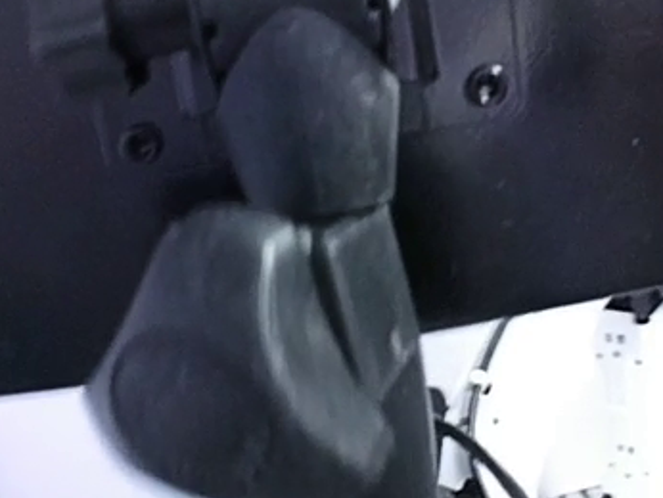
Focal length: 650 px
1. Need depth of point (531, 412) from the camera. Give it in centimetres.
About 33.7 centimetres from the camera.
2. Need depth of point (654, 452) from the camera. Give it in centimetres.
About 45.5 centimetres from the camera.
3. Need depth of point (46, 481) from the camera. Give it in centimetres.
About 75.5 centimetres from the camera.
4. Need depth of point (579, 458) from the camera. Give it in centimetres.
About 75.2 centimetres from the camera.
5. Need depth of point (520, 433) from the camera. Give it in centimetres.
About 33.2 centimetres from the camera.
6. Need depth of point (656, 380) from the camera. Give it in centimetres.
About 43.6 centimetres from the camera.
